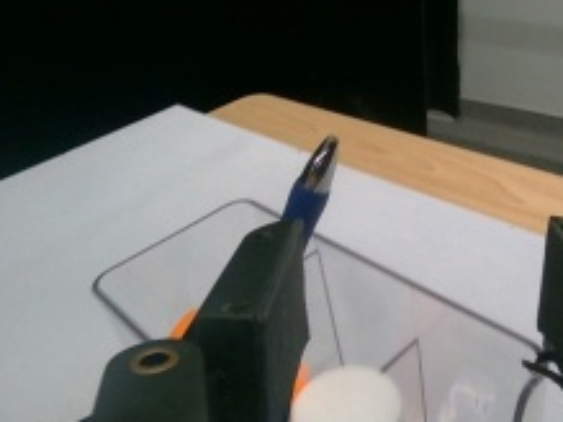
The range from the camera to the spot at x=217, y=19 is 45.7 inches.
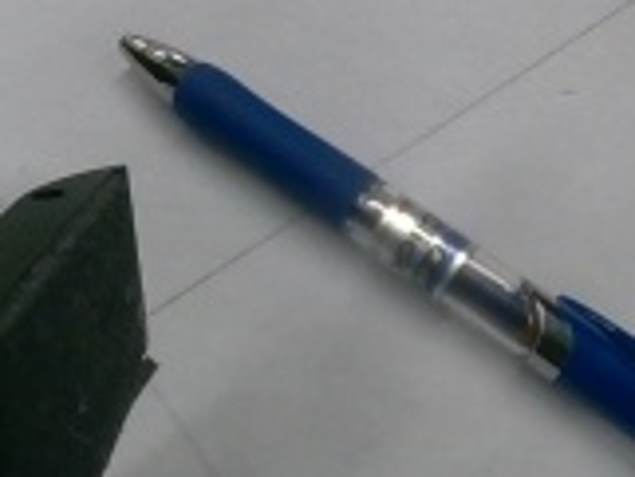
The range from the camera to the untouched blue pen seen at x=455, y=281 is 5.5 inches.
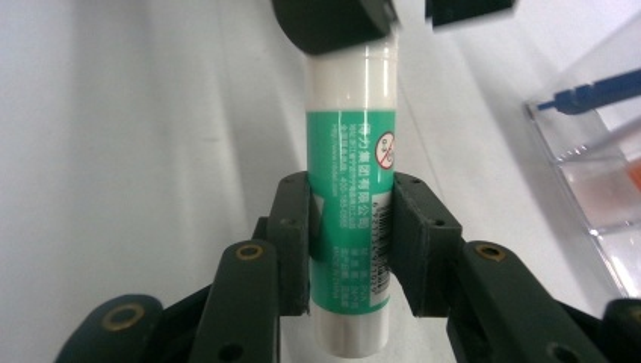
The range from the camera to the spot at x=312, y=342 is 4.6 inches.
